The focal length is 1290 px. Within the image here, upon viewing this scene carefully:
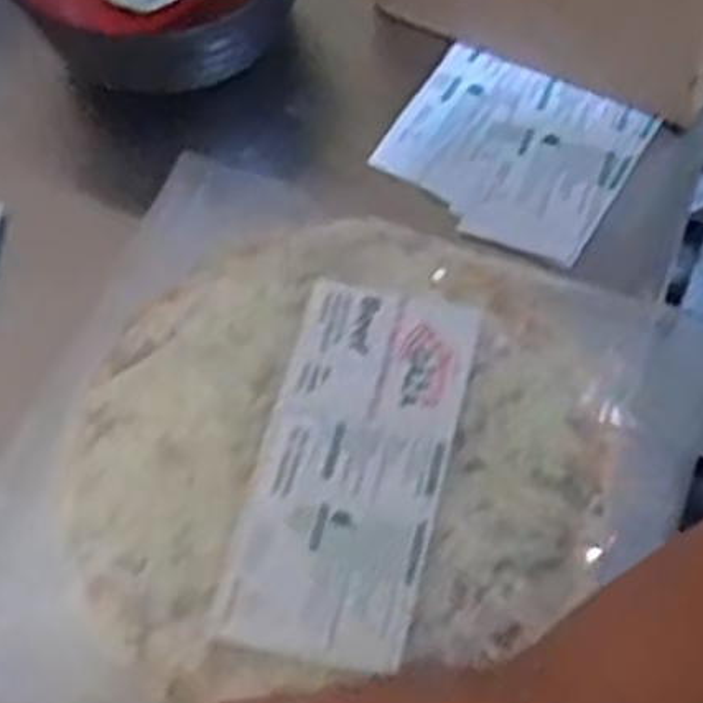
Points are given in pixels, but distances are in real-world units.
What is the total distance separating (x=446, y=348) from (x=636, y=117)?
19.2 centimetres

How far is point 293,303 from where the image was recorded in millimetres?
510

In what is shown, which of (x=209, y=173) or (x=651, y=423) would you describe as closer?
(x=651, y=423)

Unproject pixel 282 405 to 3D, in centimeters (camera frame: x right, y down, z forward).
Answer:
(-2.5, 2.0, 48.8)

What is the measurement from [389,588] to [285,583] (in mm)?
36

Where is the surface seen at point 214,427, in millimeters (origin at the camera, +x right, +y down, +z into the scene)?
(-50, 27, 488)

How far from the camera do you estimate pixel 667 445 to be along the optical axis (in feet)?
1.630

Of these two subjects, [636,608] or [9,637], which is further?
[9,637]

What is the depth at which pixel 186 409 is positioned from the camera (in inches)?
19.37

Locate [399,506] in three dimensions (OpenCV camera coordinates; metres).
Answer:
(0.017, 0.055, 0.465)

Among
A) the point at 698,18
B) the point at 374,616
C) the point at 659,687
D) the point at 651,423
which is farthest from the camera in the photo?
the point at 698,18

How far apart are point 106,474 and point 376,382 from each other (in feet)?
0.341

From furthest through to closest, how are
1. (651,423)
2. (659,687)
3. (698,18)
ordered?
(698,18)
(651,423)
(659,687)

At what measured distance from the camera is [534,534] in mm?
466

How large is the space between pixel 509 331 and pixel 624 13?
0.168 metres

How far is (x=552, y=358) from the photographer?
19.82 inches

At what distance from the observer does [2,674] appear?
48.5 centimetres

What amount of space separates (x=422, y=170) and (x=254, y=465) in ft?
0.617

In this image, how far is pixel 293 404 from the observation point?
0.487 m

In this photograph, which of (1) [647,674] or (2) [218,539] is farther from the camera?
(2) [218,539]

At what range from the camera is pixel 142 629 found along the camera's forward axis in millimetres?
464

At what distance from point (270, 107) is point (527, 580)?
0.284m

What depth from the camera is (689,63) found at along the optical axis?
0.581 metres
